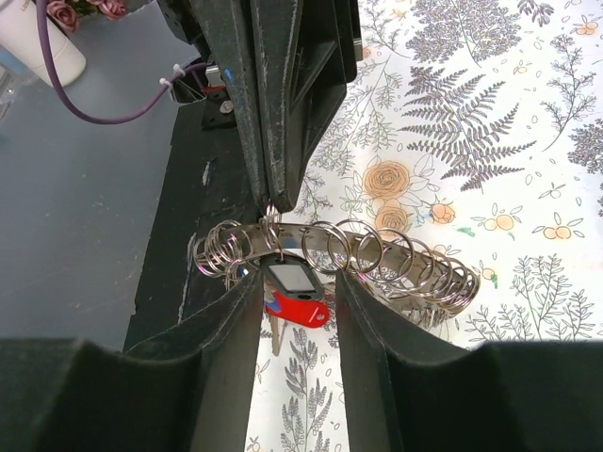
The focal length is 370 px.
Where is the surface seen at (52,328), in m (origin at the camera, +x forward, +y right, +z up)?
(0.367, -0.250, -0.098)

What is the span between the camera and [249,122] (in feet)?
0.427

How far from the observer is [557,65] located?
1.043ft

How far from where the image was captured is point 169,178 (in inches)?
16.21

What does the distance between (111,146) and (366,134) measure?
13.28 inches

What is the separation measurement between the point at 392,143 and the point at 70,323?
0.356 meters

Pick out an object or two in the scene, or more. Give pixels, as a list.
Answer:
- keyring [396,259]
- red tag [303,311]
- black tag [292,278]

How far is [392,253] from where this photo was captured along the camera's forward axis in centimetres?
15.5

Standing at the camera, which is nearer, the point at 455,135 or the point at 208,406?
the point at 208,406

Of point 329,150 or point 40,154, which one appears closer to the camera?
point 329,150

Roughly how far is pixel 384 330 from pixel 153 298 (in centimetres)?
30.3

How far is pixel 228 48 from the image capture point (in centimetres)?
12.8

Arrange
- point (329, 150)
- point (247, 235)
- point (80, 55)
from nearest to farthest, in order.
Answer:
1. point (247, 235)
2. point (329, 150)
3. point (80, 55)

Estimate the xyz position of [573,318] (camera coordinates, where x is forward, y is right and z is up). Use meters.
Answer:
(0.229, 0.170, -0.055)

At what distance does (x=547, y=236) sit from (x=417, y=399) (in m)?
0.258

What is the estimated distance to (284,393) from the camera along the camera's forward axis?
10.41 inches

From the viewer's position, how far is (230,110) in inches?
16.69

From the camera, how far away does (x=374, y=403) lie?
0.220 feet
